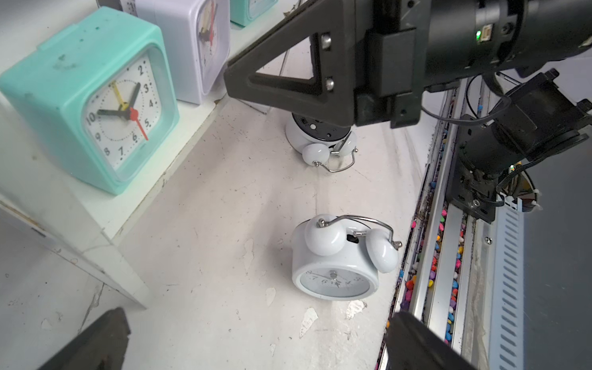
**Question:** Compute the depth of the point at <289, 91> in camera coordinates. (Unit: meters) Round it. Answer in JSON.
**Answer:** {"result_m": 0.16}

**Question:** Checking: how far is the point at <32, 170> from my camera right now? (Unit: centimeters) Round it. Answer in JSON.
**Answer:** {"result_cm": 6}

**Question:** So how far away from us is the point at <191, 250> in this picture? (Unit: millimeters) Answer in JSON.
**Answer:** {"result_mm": 287}

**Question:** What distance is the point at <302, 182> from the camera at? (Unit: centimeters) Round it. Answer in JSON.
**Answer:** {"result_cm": 37}

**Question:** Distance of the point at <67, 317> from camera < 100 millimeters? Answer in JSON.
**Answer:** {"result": false}

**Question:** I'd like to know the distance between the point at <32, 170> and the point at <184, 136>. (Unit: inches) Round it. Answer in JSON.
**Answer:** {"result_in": 4}

